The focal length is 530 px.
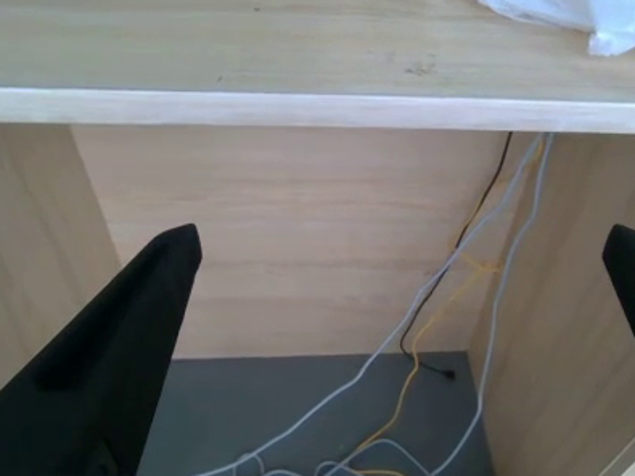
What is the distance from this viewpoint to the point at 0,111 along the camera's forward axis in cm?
28.0

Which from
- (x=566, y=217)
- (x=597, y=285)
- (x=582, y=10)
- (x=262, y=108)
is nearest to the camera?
(x=262, y=108)

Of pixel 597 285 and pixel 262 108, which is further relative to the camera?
pixel 597 285

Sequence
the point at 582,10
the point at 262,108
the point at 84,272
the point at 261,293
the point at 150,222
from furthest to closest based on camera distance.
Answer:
the point at 261,293, the point at 150,222, the point at 84,272, the point at 582,10, the point at 262,108

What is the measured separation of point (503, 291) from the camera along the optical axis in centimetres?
98.5

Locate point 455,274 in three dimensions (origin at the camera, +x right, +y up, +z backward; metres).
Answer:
(0.275, -0.076, -1.033)

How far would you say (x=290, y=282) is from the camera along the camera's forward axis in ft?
3.499

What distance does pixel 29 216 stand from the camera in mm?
703

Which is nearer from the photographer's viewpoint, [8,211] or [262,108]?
[262,108]

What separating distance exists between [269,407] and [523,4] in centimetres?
98.1

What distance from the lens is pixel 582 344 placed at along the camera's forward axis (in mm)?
712

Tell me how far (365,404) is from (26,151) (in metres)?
0.798

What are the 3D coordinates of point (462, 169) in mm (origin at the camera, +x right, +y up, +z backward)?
(240, 111, -866)

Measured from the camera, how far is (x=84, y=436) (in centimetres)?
7.6

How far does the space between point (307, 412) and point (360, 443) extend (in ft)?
0.433

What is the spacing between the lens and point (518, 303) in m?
0.920

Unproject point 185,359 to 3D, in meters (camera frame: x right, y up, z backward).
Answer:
(-0.301, -0.282, -1.221)

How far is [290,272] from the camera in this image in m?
1.048

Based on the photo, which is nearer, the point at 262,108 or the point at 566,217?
the point at 262,108

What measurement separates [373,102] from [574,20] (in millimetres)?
159

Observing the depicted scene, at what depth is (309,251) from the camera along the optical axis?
100.6 cm

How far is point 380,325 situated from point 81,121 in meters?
0.944

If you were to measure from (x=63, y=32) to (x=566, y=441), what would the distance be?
0.800 meters
